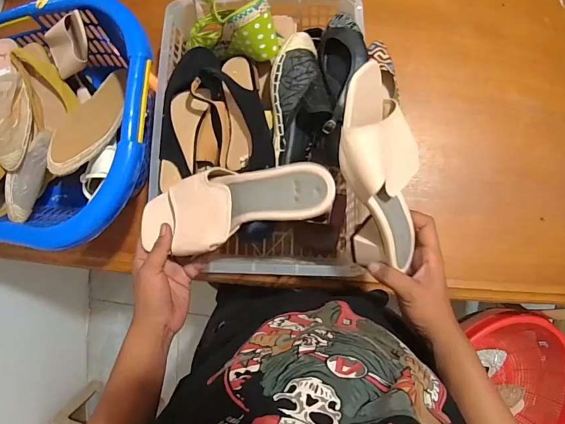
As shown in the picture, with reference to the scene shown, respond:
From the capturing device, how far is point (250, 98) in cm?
55.9

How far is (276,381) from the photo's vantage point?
29.8 cm

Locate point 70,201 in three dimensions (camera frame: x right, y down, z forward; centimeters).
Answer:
(-40.6, -2.6, 71.1)

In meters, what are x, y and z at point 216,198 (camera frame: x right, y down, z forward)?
(-0.074, -0.016, 0.453)

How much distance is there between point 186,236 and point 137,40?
292mm

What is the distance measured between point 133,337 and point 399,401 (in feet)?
0.990

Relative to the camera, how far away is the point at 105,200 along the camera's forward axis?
50.7cm

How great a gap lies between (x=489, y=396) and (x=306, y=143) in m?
0.418

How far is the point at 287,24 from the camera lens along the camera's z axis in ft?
1.974

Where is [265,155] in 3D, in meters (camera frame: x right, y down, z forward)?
(-0.023, -0.077, 0.554)

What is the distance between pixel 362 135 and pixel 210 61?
0.304 metres

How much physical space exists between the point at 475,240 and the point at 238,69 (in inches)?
19.93

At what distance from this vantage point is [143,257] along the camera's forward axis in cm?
47.5

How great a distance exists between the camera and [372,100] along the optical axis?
0.402 meters

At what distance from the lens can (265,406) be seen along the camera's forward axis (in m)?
0.271

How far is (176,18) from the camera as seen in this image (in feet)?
1.965

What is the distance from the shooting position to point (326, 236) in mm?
675
